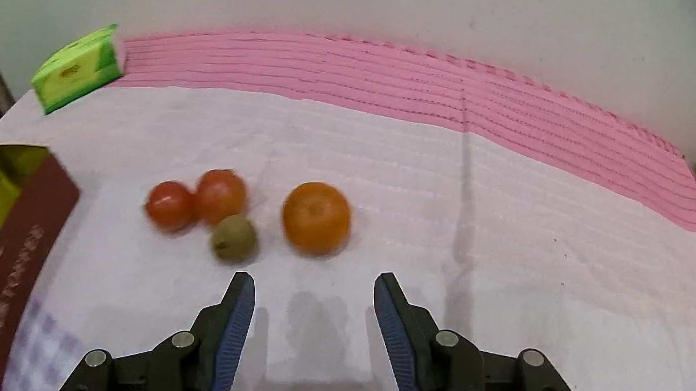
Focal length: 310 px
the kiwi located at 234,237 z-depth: 15.6cm.
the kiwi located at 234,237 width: 2.6cm.
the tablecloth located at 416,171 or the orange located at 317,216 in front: The orange.
